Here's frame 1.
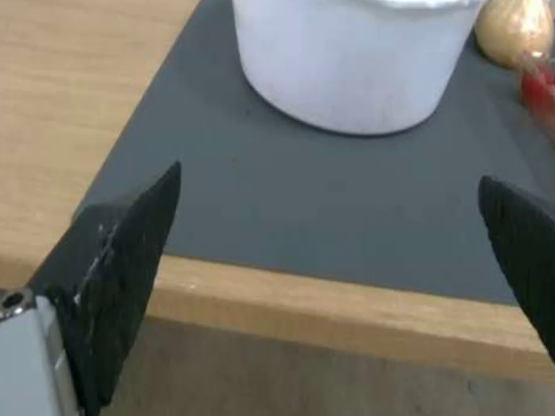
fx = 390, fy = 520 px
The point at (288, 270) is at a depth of 0.219 metres.
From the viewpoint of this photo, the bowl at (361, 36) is 0.246 metres away.
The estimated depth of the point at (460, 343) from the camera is 0.201 metres.
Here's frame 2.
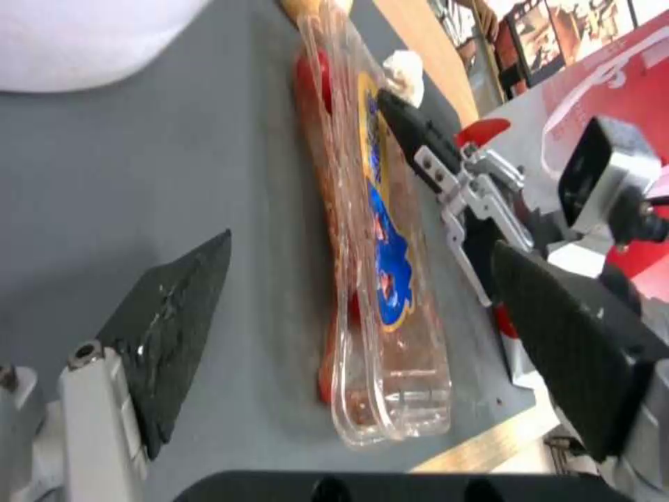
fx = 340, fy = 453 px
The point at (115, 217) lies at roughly 0.126 metres from the camera.
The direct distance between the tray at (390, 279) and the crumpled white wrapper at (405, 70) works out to 0.213 metres.
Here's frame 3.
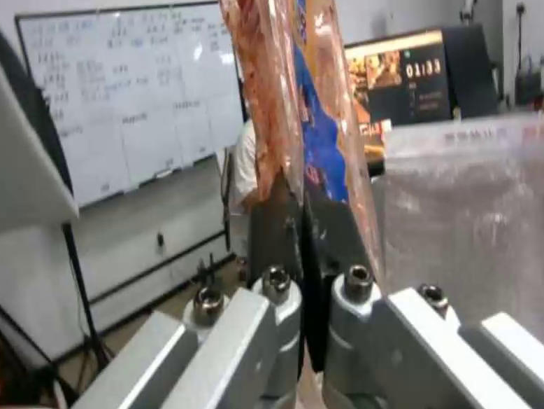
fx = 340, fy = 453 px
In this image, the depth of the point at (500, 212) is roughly 0.301 metres.
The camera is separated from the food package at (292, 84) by 0.134 metres.
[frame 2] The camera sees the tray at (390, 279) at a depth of 0.185 metres.
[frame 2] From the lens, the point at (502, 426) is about 0.345 metres away.
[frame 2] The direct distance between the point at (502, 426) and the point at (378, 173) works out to 0.264 metres.
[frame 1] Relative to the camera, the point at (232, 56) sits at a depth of 0.363 metres.
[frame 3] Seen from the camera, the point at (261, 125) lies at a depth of 0.137 metres.
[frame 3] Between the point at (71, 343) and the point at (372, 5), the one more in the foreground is the point at (71, 343).
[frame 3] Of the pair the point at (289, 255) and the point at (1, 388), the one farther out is the point at (1, 388).
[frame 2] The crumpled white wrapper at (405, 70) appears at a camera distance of 0.334 metres.
